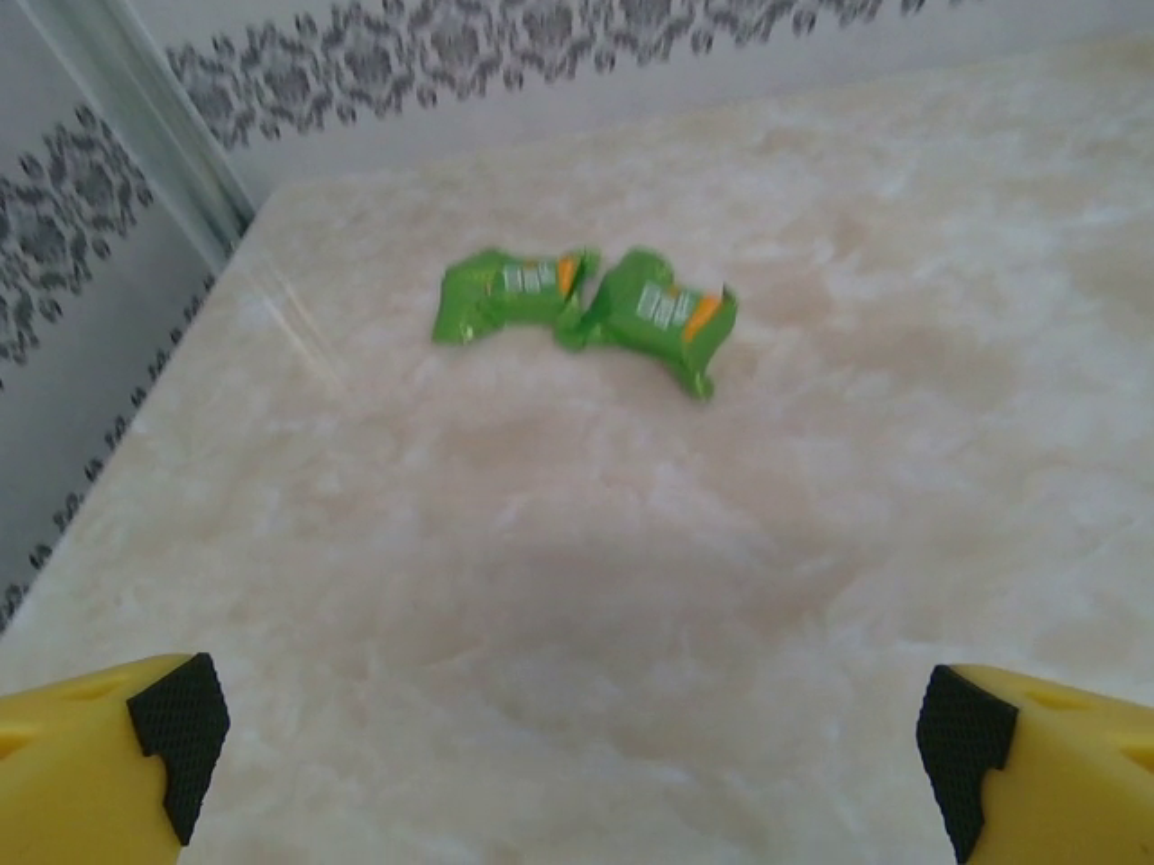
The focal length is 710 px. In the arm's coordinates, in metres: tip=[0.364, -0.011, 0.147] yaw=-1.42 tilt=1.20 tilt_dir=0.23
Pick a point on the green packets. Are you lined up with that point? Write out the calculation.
Green packets: at (586, 316)
Where the gripper would land if lowered straight down: below the image
Gap right in the image ≈ -0.017 m
Gap up in the image ≈ 0.235 m
Image right, in the arm's axes = (cos(yaw), sin(yaw)) = (cos(-1.42), sin(-1.42)) = (0.150, -0.989)
Image up, in the arm's axes = (-sin(yaw), cos(yaw)) = (0.989, 0.150)
Move = gap right × image right + gap up × image up = -0.017 × (0.150, -0.989) + 0.235 × (0.989, 0.150) = (0.230, 0.052) m
Target = tip + move = (0.364, -0.011) + (0.230, 0.052) = (0.594, 0.041) m
Length of the move = √(0.230² + 0.052²) = 0.236 m
Lined up (within 0.02 m)? 0.236 ≥ 0.02, so no
